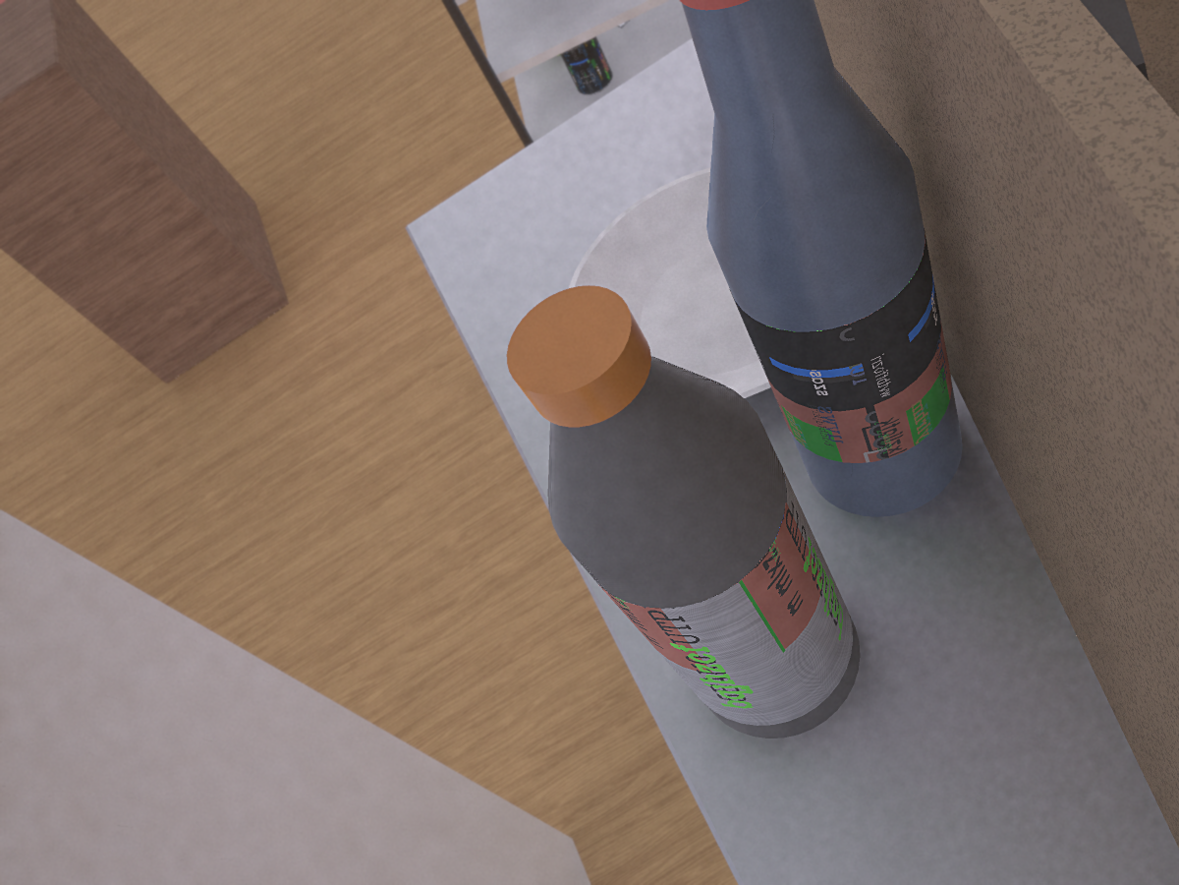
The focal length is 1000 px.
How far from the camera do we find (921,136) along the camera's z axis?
0.285 meters

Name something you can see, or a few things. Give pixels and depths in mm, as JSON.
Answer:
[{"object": "bottle", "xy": [685, 517], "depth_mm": 240}]

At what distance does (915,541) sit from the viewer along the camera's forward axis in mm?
368

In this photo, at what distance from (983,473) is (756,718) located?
0.128m

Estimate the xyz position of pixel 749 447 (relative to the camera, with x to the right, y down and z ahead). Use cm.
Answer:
(4.0, 0.1, 24.9)

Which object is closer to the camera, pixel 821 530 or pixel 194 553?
pixel 821 530

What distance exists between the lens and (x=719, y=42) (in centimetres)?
23.3

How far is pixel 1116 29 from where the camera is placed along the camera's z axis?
376 millimetres

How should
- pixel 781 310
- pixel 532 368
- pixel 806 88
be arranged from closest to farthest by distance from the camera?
pixel 532 368, pixel 806 88, pixel 781 310

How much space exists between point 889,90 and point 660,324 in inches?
7.08

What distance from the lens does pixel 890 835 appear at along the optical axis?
0.319 m

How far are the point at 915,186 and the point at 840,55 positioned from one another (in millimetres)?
132

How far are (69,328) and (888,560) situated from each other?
2642 millimetres

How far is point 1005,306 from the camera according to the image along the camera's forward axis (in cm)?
25.6

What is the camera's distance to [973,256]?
0.273m

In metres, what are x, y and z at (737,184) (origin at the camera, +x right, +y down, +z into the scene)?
(0.039, -0.069, 0.266)

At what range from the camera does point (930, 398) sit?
332mm

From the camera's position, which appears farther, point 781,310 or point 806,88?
point 781,310
